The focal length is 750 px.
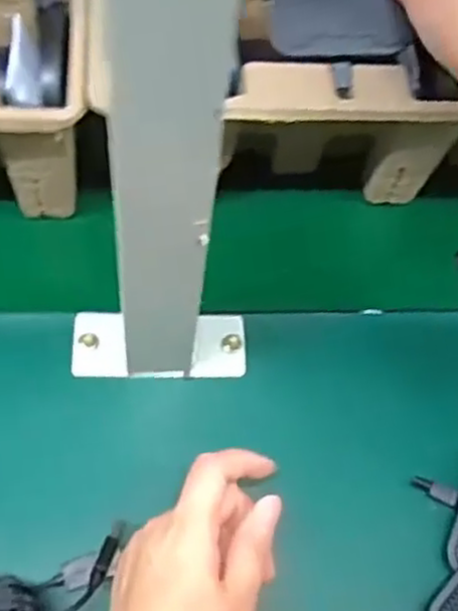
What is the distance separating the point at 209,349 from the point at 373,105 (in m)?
0.167

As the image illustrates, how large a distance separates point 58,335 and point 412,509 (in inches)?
9.17

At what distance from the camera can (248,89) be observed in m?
0.414

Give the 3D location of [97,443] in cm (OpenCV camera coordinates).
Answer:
(-8.1, 8.4, 45.3)

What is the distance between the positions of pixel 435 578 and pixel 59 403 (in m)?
0.234

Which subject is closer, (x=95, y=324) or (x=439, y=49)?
(x=439, y=49)

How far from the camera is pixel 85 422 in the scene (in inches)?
17.81

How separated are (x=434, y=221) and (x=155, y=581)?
317mm

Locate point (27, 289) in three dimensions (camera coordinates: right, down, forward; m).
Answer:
(-0.133, -0.011, 0.492)

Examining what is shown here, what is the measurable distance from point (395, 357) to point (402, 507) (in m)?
0.095

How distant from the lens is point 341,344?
0.483m

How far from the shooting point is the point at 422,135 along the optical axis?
0.461 m

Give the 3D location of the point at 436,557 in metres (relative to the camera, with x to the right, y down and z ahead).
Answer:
(0.111, 0.135, 0.400)

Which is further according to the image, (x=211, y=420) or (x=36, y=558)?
(x=211, y=420)

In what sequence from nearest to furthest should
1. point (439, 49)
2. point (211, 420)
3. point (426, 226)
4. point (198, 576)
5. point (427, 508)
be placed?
point (198, 576)
point (439, 49)
point (427, 508)
point (211, 420)
point (426, 226)

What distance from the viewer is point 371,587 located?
0.405 m

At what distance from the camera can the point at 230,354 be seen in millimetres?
441

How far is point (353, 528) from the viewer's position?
42.4 centimetres

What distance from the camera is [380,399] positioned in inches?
18.25

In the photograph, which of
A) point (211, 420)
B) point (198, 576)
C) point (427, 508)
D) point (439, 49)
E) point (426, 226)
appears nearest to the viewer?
point (198, 576)

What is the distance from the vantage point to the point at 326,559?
0.417 meters

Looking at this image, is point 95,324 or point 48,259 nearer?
point 95,324
